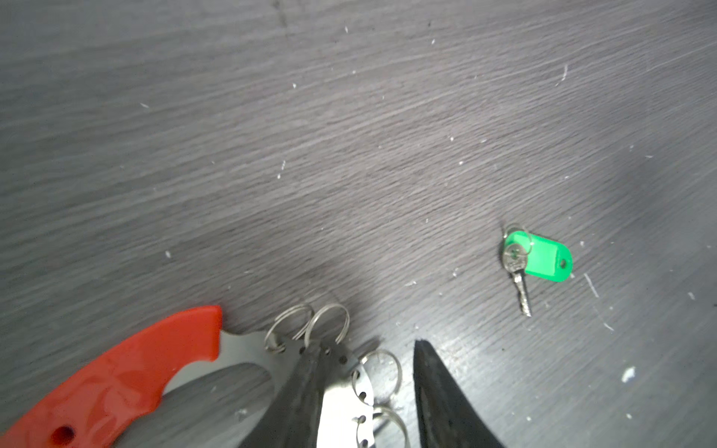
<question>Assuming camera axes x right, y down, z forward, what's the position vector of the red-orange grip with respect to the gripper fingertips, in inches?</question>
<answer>[-4.0, 0.6, -0.1]</answer>
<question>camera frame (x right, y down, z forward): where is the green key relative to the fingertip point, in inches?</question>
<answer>[4.4, -1.1, 2.3]</answer>
